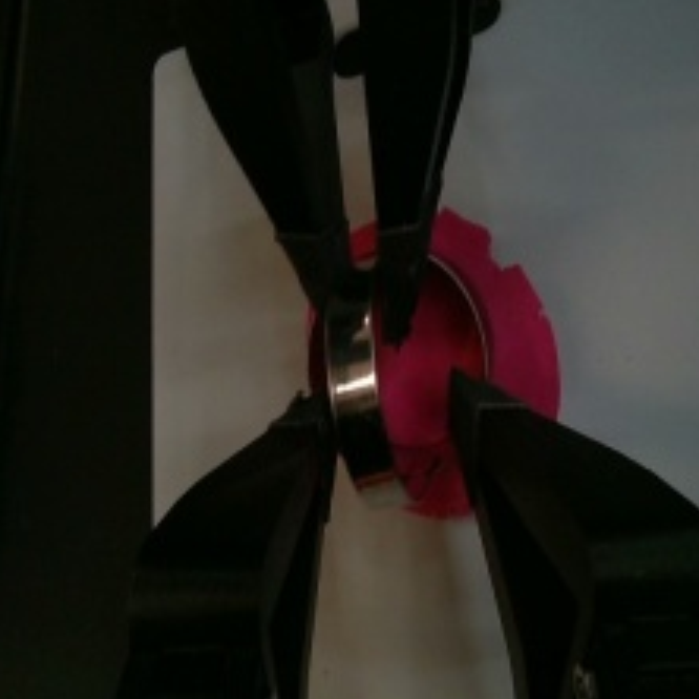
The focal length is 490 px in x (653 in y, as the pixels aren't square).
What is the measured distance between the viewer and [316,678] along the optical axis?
191mm

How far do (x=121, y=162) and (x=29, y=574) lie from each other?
0.549 feet

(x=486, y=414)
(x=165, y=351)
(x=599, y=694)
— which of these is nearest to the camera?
(x=599, y=694)

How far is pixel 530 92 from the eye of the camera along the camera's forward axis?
22.5 centimetres

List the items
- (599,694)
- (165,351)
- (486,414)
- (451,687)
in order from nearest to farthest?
(599,694) < (486,414) < (451,687) < (165,351)

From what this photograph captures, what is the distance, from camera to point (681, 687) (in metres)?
0.063

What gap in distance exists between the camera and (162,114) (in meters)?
0.282

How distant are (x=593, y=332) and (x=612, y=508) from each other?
0.438 feet

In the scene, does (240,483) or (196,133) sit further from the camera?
(196,133)

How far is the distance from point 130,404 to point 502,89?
0.211m

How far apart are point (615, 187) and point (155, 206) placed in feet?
0.742

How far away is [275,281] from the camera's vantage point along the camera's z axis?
0.237 m

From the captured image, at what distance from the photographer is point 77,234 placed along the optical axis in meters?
0.278

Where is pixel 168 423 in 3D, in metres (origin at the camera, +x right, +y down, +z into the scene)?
(-0.085, 0.026, 0.235)

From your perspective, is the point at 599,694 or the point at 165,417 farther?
the point at 165,417

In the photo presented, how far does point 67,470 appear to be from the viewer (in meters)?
0.244

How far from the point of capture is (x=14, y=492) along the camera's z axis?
0.249 metres

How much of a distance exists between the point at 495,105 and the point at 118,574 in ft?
0.777

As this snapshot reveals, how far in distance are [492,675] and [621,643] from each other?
0.123 metres

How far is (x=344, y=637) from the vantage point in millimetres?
192

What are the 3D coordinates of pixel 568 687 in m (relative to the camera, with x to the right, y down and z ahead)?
(0.036, 0.042, 0.080)

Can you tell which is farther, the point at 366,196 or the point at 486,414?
the point at 366,196

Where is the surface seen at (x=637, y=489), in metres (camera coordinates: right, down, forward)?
(0.047, 0.017, 0.078)
